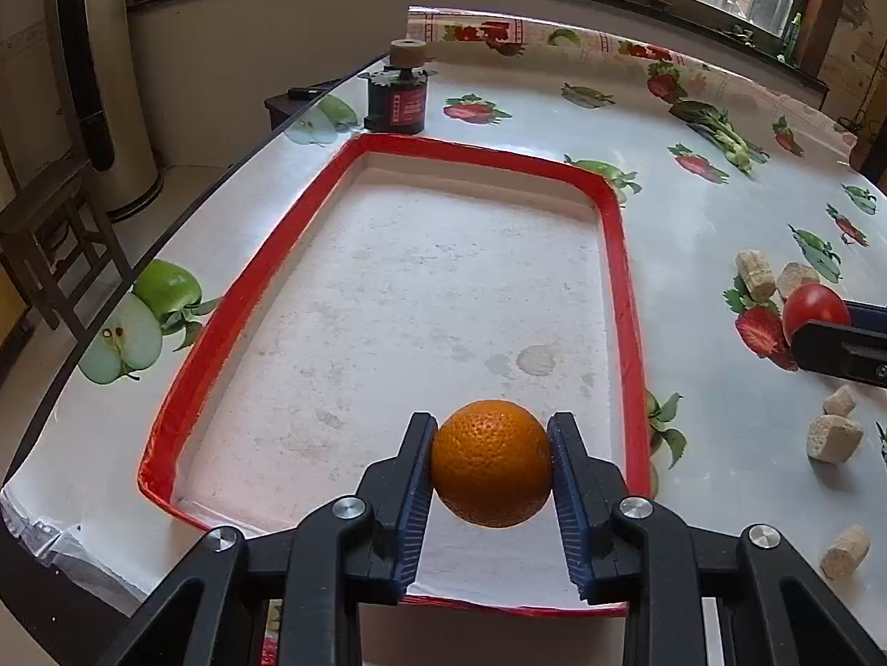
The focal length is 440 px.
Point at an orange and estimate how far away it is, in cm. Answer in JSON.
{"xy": [490, 456], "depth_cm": 10.2}
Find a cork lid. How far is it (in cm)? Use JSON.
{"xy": [408, 55], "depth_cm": 33.8}
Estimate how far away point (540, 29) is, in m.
0.515
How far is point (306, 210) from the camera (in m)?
0.261
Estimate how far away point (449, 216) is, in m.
0.306
